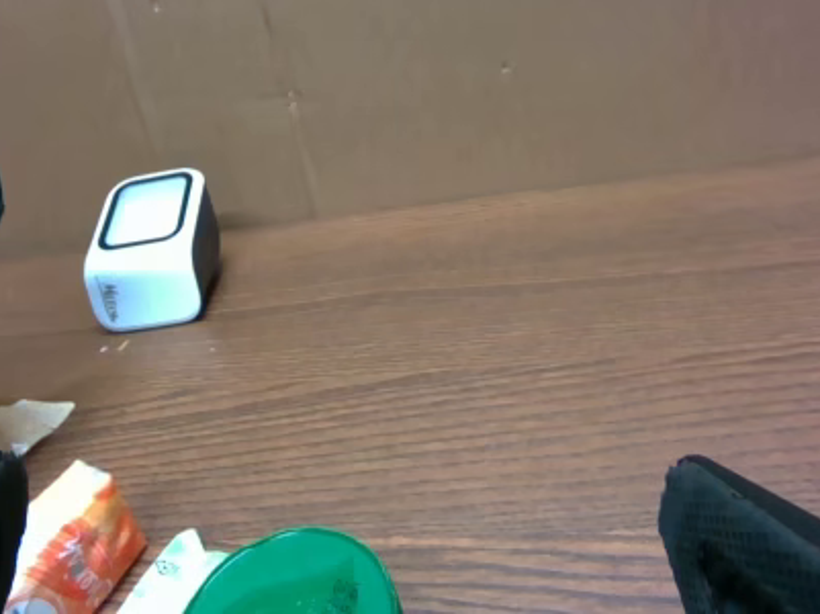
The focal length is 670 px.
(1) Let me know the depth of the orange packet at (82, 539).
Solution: 28.9cm
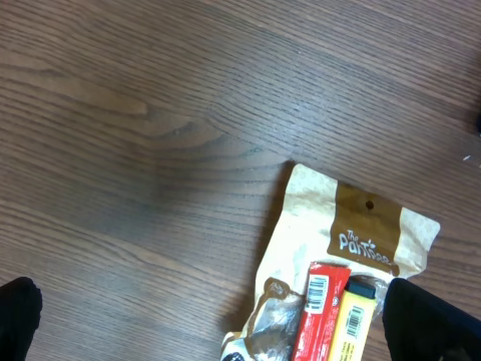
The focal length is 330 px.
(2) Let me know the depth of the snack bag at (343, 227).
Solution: 26.1cm
